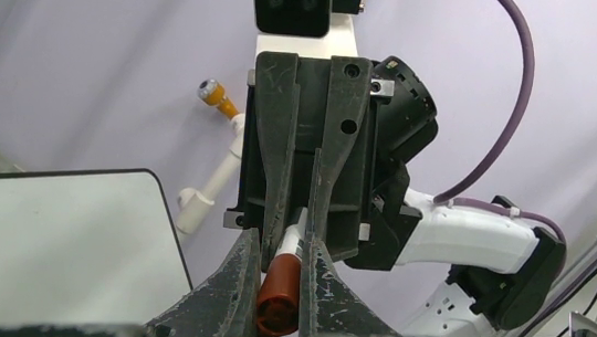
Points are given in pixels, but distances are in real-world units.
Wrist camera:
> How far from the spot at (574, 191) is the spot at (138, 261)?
74.0 centimetres.
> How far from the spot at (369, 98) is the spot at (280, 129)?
4.9 centimetres.
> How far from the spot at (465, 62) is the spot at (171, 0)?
50.0 centimetres.
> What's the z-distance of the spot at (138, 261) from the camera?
57.4 centimetres.
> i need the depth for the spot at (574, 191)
84.0 centimetres.
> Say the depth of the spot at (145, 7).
80.2 centimetres.
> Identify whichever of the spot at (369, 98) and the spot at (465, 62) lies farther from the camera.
The spot at (465, 62).
